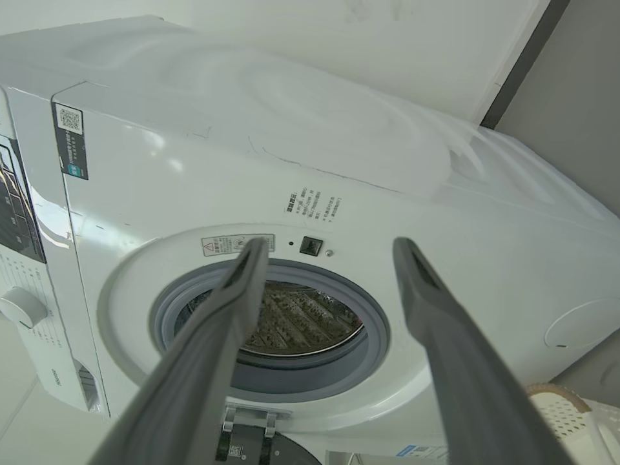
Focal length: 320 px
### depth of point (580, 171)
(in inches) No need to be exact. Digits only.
22

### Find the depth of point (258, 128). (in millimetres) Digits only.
312

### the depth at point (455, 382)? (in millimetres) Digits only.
66

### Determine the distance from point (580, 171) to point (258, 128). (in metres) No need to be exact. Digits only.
0.60

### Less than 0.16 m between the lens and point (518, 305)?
no

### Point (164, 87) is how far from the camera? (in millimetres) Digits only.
324

